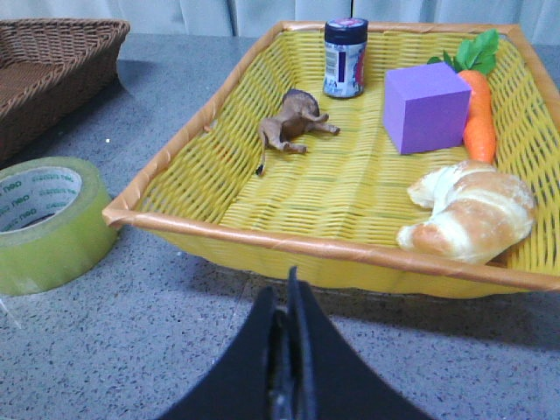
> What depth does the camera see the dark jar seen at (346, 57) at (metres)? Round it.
0.47 m
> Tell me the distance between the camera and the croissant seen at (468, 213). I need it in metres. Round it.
0.27 m
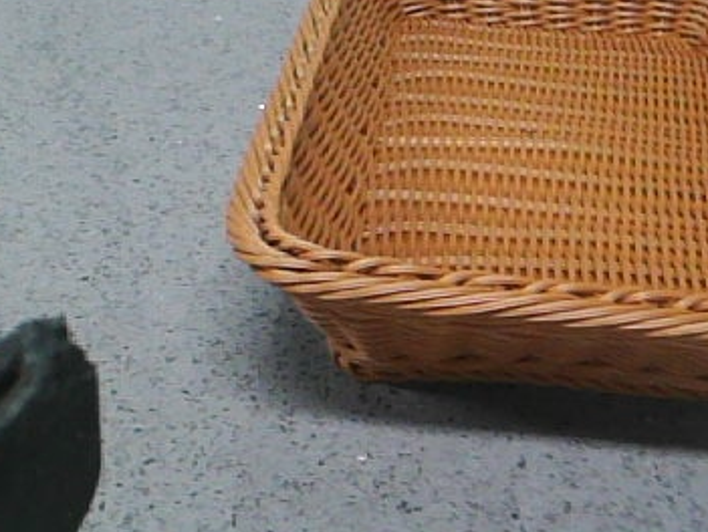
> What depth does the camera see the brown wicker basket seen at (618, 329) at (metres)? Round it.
0.27 m
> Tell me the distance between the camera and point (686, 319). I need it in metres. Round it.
0.27 m
